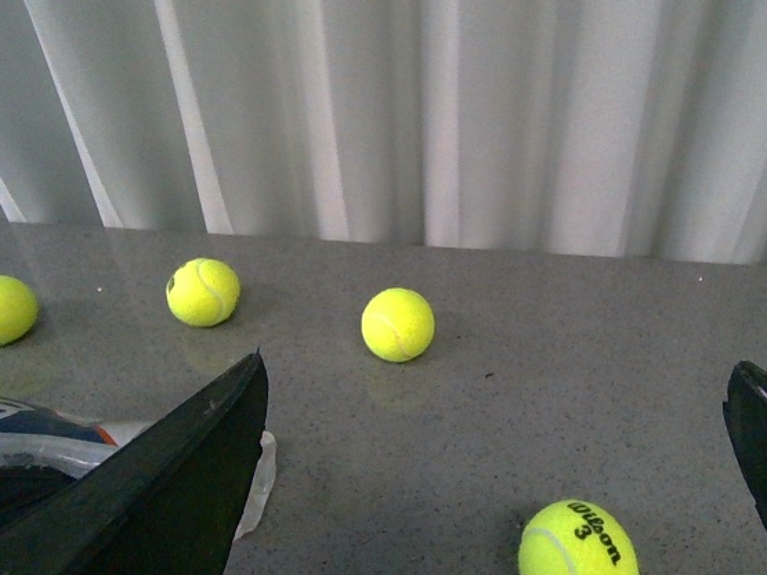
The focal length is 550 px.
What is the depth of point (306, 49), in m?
0.606
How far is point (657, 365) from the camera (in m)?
0.520
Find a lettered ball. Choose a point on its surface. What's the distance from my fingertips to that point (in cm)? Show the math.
Where the fingertips would meet: at (486, 373), depth ≈ 10.0 cm
Lettered ball: at (203, 288), depth ≈ 53.4 cm
Forward = object depth - fingertip depth = 53.4 - 10.0 = 43.4 cm
Right of the fingertips ≈ -24.0 cm
Down from the fingertips ≈ 1.5 cm
Distance = √(forward² + right² + down²) = √(43.4² + (-24.0)² + 1.5²) = 49.6 cm
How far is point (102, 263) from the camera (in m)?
0.668
